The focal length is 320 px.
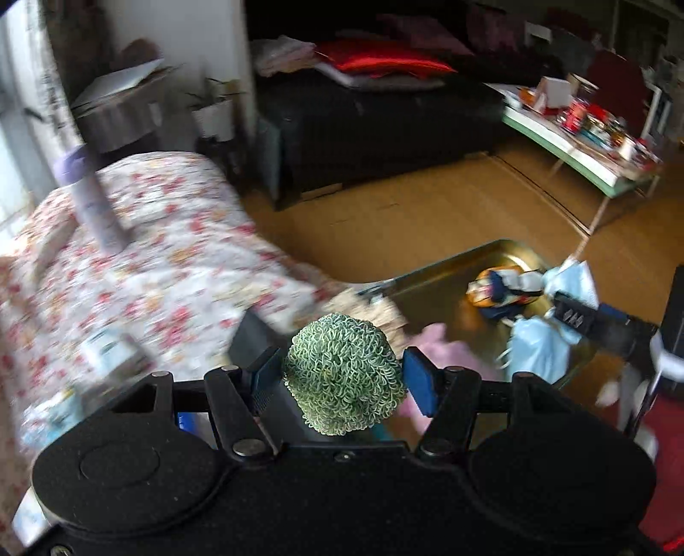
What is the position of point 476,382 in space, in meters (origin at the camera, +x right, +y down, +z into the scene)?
(0.040, 0.031, 0.087)

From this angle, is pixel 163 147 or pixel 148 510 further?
pixel 163 147

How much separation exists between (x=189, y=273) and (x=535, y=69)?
2709 millimetres

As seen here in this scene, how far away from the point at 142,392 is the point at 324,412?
0.238 feet

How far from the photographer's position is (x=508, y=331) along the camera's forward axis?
0.329 metres

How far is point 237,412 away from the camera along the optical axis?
0.233 feet

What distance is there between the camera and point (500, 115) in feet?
3.663

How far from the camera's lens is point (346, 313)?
0.310 m

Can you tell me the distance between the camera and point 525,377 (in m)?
0.086

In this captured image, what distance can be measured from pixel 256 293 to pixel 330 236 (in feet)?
2.088

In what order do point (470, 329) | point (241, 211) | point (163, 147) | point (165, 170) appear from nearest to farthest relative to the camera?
point (470, 329) → point (241, 211) → point (165, 170) → point (163, 147)

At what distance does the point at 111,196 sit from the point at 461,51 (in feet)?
7.003

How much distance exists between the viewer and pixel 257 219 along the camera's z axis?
1035 millimetres

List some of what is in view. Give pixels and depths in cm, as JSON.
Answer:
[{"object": "round green looped-yarn scrubber", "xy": [344, 372], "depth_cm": 12.3}, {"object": "pink soft cloth", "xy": [440, 347], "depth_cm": 26.2}]

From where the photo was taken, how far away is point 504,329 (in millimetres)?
331

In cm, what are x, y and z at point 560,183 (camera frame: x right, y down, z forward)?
(99.3, -43.7, 117.3)

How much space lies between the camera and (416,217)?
3.346 feet

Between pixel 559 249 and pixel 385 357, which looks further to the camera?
pixel 559 249
